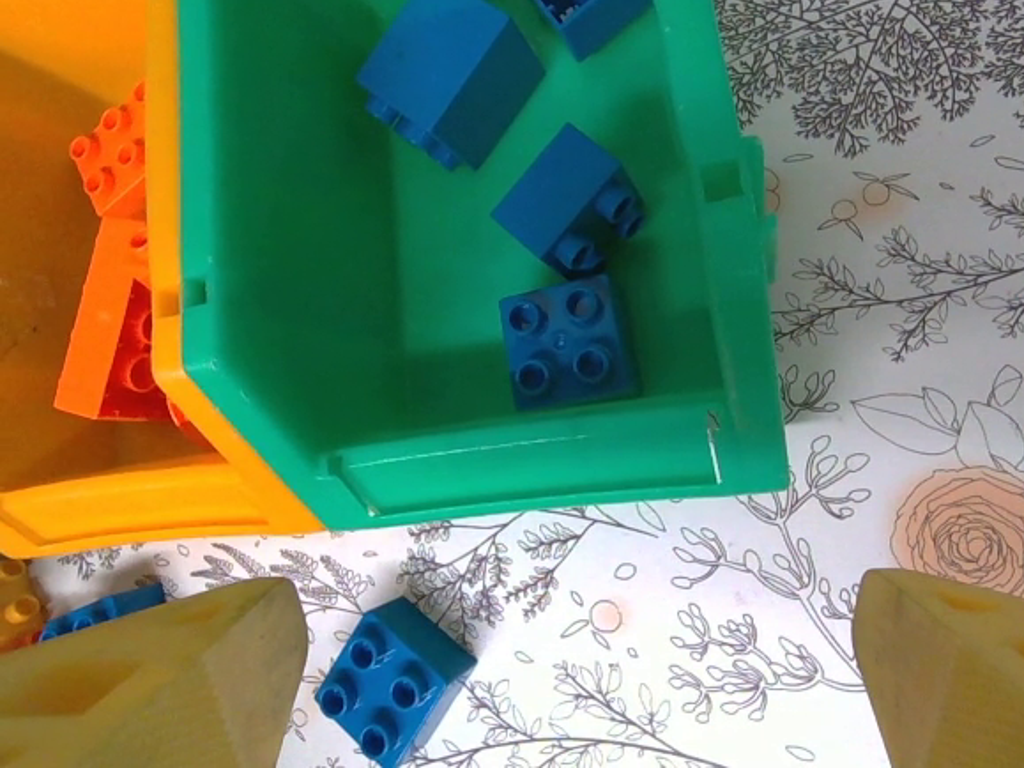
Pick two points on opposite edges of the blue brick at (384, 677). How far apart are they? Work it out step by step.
Actual span ≈ 3.3 cm
Endpoints: (343, 648), (440, 716)
Apparent span = √((440 - 343)² + (716 - 648)²) = 118 px
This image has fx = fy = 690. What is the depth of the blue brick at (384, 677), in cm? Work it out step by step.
Distance from the camera = focal length · actual span / apparent span = 690 · 3.3 / 118 = 19.3 cm
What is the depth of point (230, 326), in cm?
14.8
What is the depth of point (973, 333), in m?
0.17
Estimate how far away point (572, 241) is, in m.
0.18
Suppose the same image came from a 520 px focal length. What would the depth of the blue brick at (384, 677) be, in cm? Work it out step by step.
Distance from the camera = focal length · actual span / apparent span = 520 · 3.3 / 118 = 14.5 cm
